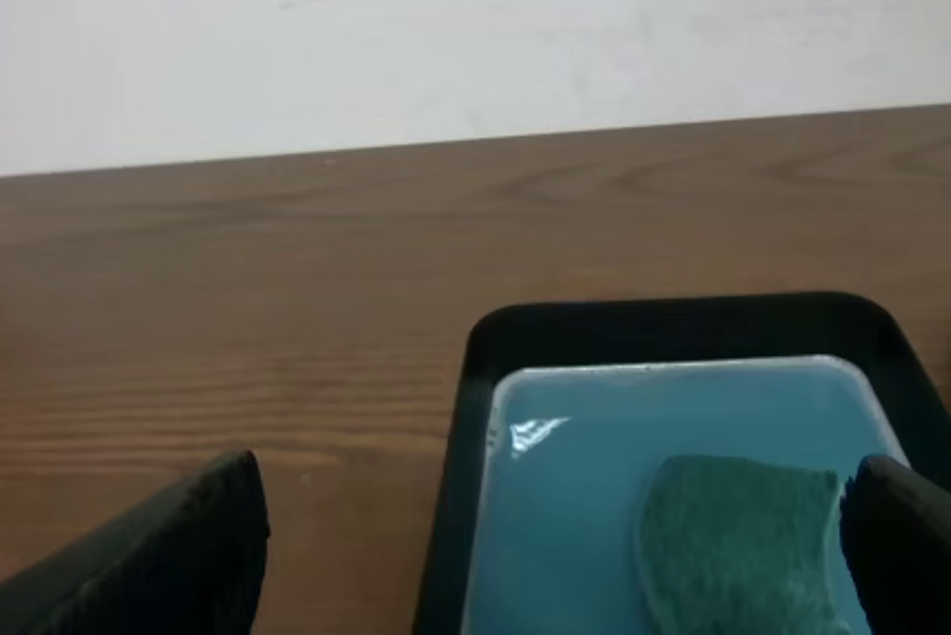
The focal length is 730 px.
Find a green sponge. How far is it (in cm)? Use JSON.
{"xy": [740, 513], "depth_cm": 24.8}
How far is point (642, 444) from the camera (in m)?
0.31
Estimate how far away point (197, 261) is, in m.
0.48
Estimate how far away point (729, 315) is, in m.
0.34
